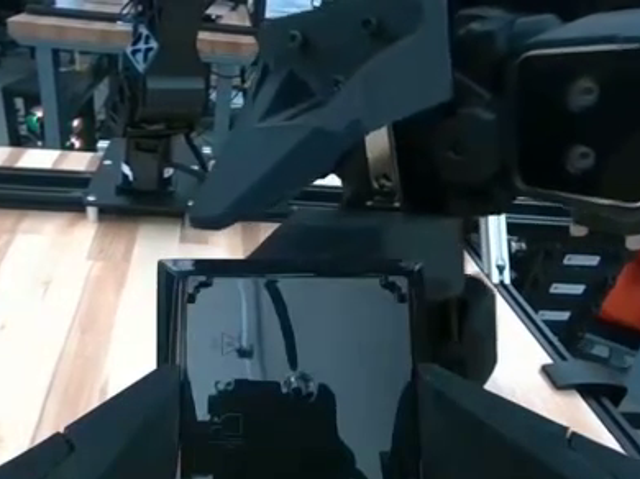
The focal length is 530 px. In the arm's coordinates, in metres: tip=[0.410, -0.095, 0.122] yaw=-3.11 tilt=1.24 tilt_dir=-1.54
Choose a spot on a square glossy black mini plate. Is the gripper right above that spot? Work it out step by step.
Square glossy black mini plate: pixel (296, 394)
Where the gripper would land: (300, 393)
Gap right in the image ≈ -0.002 m
Gap up in the image ≈ -0.005 m
Image right, in the arm's axes = (cos(yaw), sin(yaw)) = (cos(-3.11), sin(-3.11)) = (-1.000, -0.032)
Image up, in the arm's axes = (-sin(yaw), cos(yaw)) = (0.032, -1.000)
Move = gap right × image right + gap up × image up = -0.002 × (-1.000, -0.032) + (-0.005) × (0.032, -1.000) = (0.002, 0.005) m
Target = tip + move = (0.410, -0.095) + (0.002, 0.005) = (0.412, -0.090) m
Length of the move = √(0.002² + 0.005²) = 0.005 m
Lined up (within 0.02 m)? 0.005 < 0.02, so yes
